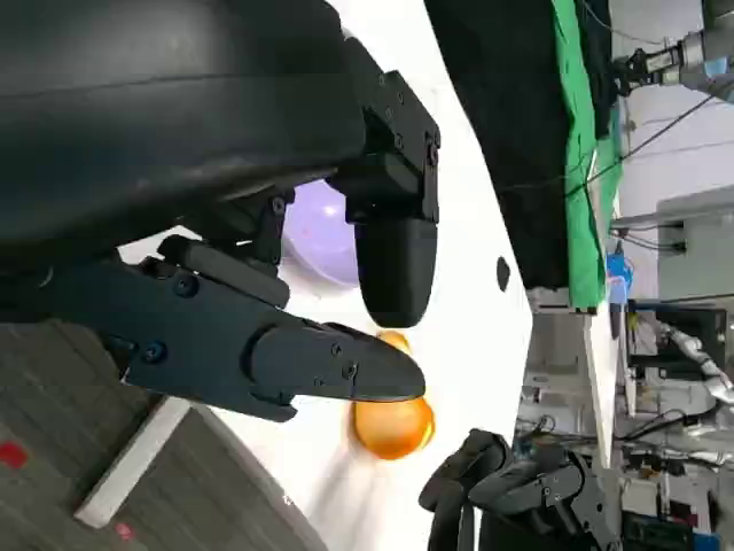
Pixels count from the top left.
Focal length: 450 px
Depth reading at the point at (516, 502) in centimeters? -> 21.3
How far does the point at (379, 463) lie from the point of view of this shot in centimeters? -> 39.4
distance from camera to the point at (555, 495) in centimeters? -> 21.6
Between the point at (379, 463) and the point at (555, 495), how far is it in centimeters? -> 20.4
